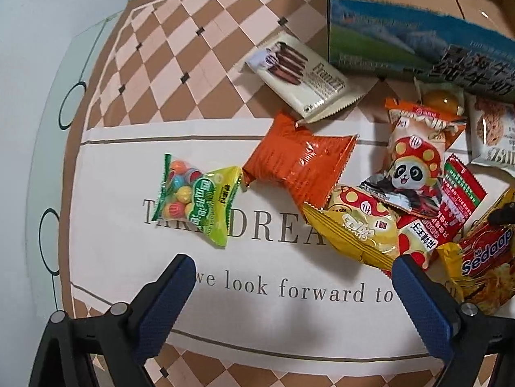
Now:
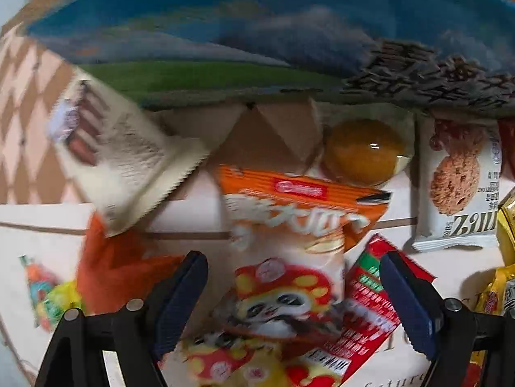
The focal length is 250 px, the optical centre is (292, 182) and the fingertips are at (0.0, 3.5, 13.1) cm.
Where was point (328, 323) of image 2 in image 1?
[434, 197]
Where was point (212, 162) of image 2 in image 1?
[362, 102]
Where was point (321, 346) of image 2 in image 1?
[421, 220]
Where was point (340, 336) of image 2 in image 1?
[436, 213]
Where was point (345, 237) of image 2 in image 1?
[446, 139]
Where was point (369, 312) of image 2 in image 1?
[450, 201]
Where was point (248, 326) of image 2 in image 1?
[386, 194]
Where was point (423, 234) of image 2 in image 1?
[476, 157]
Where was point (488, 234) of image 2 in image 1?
[514, 168]
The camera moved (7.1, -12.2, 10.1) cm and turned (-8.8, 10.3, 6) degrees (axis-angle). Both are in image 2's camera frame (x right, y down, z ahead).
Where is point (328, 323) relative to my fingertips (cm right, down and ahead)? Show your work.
In image 1: (434, 197)
Lens distortion: too large to triangulate
Estimated depth ≈ 14.3 cm
Right of the camera ≈ 2.4 cm
Down from the camera ≈ 9.2 cm
From the fingertips = (right, down, depth) − fingertips = (2.4, 9.2, 14.3) − (0.0, 3.5, 13.1) = (2.4, 5.7, 1.2) cm
Would the fingertips close on that exact spot? no
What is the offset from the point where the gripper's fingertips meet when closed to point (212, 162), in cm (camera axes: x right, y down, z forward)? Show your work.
In image 1: (362, 102)
Lens distortion: too large to triangulate
Estimated depth ≈ 14.9 cm
Right of the camera = (x − centre x) × depth ÷ focal length = (212 − 292) × 14.9 ÷ 250 = -4.8 cm
Down from the camera = (y − centre y) × depth ÷ focal length = (162 − 182) × 14.9 ÷ 250 = -1.2 cm
From the fingertips = (right, down, depth) − fingertips = (-4.8, -1.2, 14.9) − (0.0, 3.5, 13.1) = (-4.8, -4.7, 1.8) cm
Would the fingertips close on that exact spot? no
